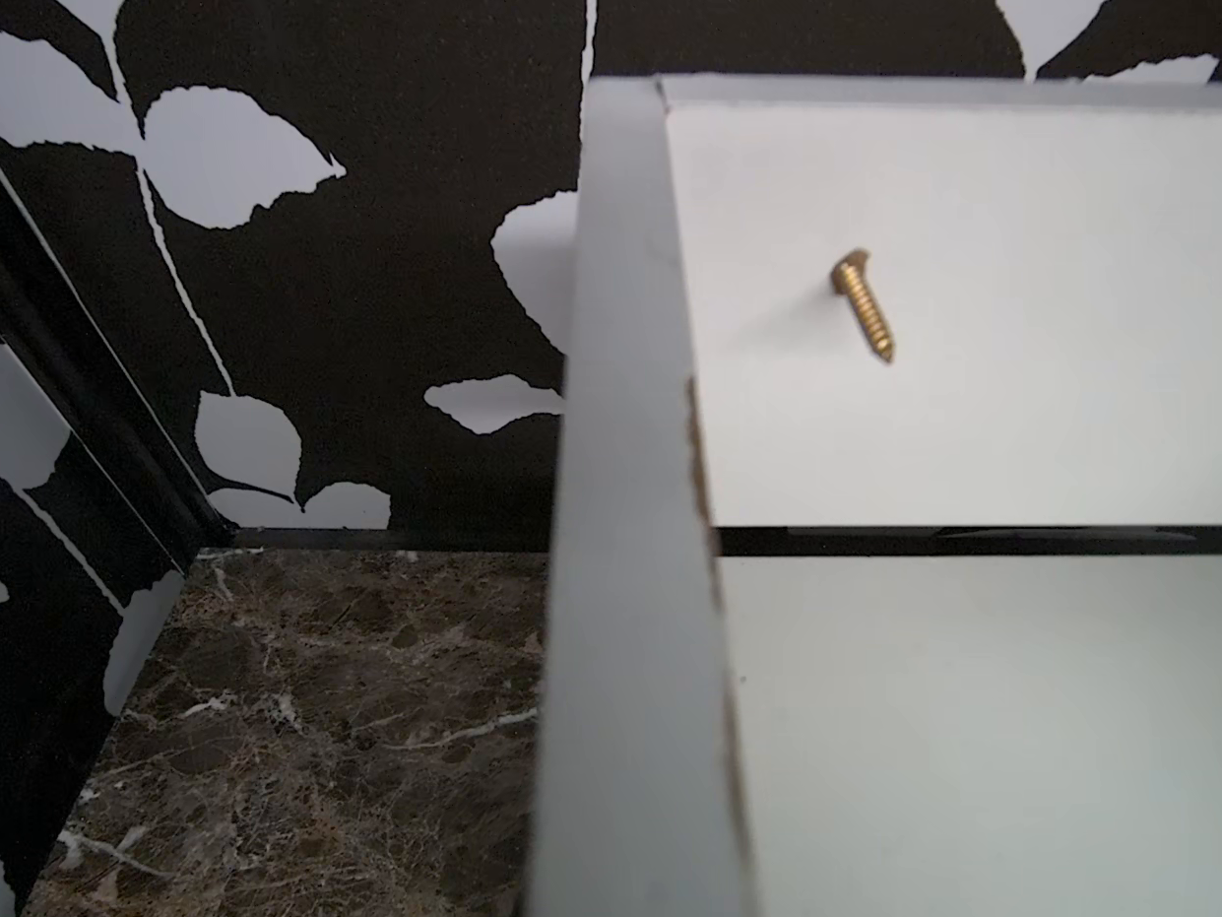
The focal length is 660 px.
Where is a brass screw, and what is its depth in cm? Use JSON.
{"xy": [865, 306], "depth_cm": 10.6}
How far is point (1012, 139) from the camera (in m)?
0.10
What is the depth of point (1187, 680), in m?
0.15
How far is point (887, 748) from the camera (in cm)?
14.3
